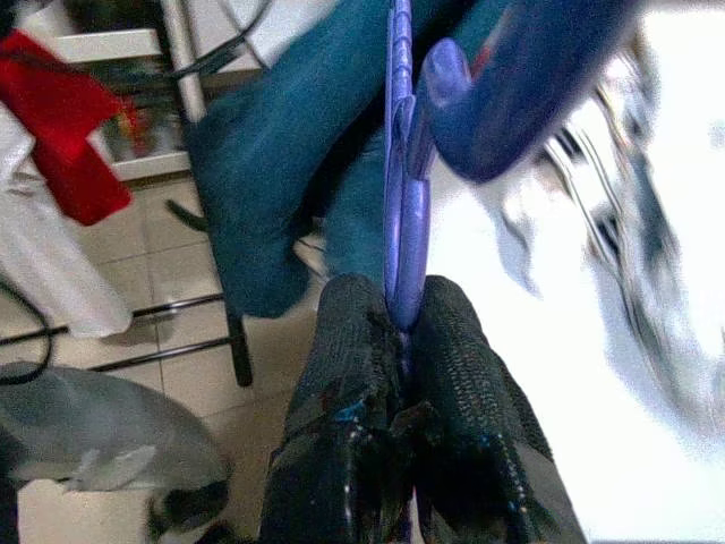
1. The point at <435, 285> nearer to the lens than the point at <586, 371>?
yes
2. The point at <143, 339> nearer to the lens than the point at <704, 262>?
no
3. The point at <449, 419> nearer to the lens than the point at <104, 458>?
yes
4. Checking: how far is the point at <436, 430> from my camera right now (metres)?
approximately 0.061m
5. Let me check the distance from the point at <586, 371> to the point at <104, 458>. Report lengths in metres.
approximately 0.454m
